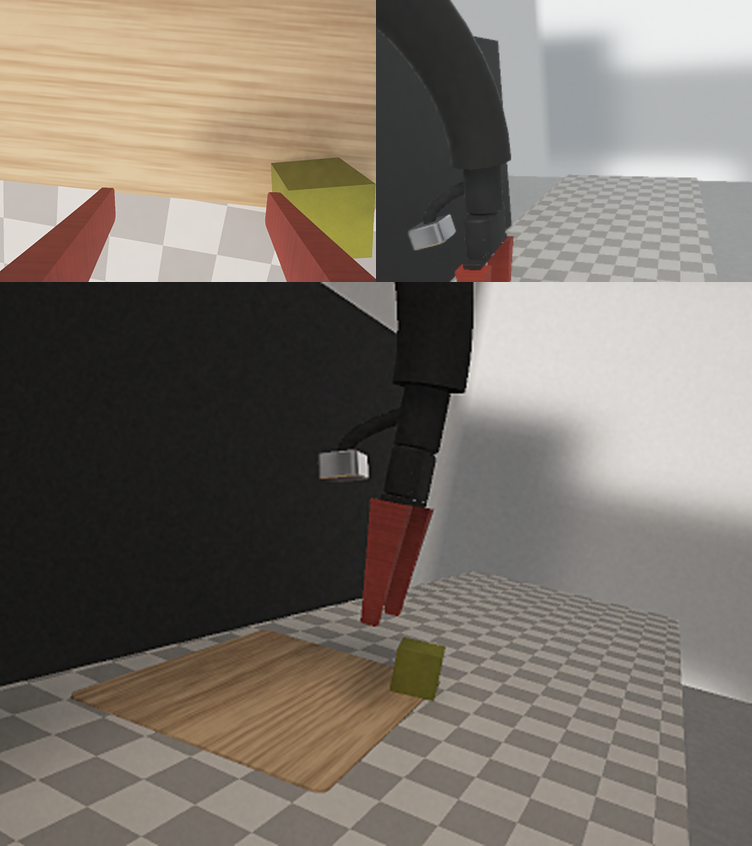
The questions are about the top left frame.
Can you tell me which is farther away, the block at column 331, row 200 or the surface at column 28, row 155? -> The surface at column 28, row 155
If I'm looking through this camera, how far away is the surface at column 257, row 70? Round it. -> 8 inches
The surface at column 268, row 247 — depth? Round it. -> 9 inches
